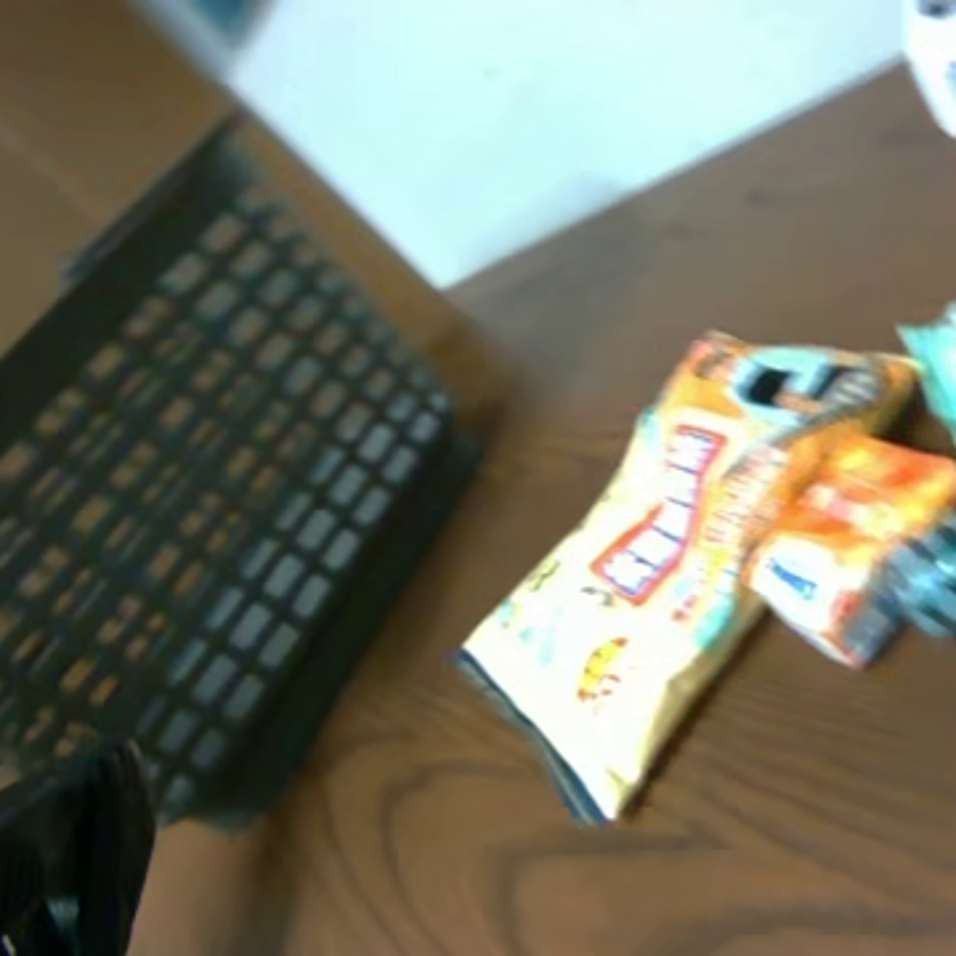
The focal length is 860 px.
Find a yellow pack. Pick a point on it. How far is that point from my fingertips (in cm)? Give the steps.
Where the fingertips would meet: at (558, 790), depth ~ 9.5 cm
Yellow pack: at (596, 654), depth ~ 34.3 cm
Forward = object depth - fingertip depth = 34.3 - 9.5 = 24.8 cm
Right of the fingertips ~ 1.4 cm
Down from the fingertips ~ 3.7 cm
Distance = sqrt(forward**2 + right**2 + down**2) = sqrt(24.8**2 + 1.4**2 + 3.7**2) = 25.1 cm
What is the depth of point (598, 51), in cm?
70.2
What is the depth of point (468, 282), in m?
1.048
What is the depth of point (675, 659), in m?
0.318
